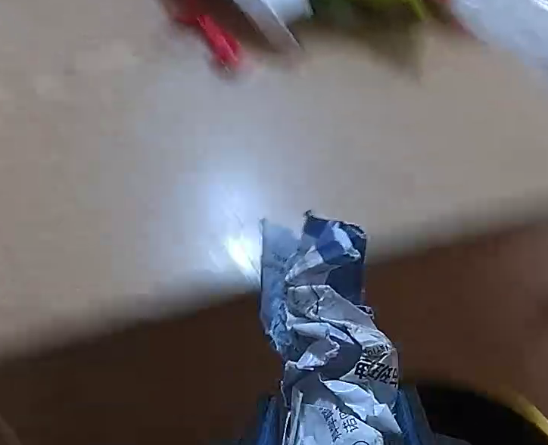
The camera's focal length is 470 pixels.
Q: Tell me the distance between the camera and the crumpled blue-and-silver wrapper at (330, 402).
A) 10cm B) 21cm C) 3cm D) 5cm
A: A
Q: Which one is more in the foreground, pixel (197, 379) or the worktop at (26, 160)?
A) pixel (197, 379) B) the worktop at (26, 160)
A: B
Q: Let me check the distance from pixel (450, 266) to the worktop at (26, 160).
A) 39cm B) 24cm C) 62cm
A: C
Q: Compute the norm of the vector from pixel (197, 379) to the crumpled blue-and-silver wrapper at (330, 402).
A) 51cm B) 23cm C) 111cm D) 11cm
A: A
Q: Pixel (431, 164) is how far from the camera?
A) 28cm B) 18cm
A: B
Q: Say the depth of pixel (300, 147).
A) 19cm B) 37cm C) 73cm D) 10cm
A: A
Q: Figure out whether pixel (139, 51) or pixel (508, 325) is nearer the camera.
A) pixel (508, 325) B) pixel (139, 51)
A: B
